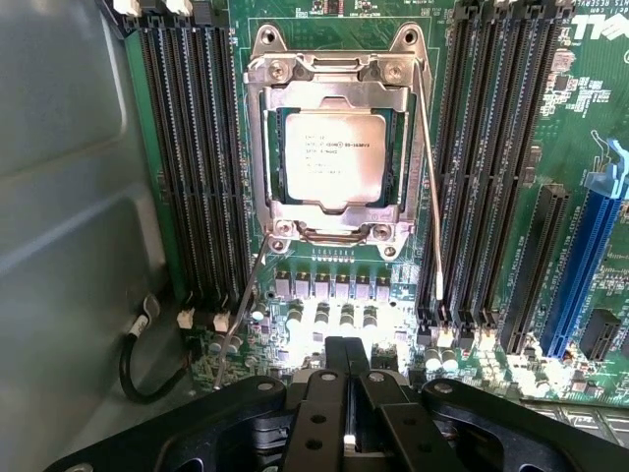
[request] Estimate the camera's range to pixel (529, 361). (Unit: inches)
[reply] 8.5 in.
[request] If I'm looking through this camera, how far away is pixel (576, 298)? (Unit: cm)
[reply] 18.3 cm.
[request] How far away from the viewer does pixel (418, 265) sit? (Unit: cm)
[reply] 19.6 cm.
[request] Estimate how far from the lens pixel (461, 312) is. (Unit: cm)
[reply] 19.8 cm.
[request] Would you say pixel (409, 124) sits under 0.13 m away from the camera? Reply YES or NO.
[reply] NO.
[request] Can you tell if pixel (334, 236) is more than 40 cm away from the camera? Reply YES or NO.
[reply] NO.
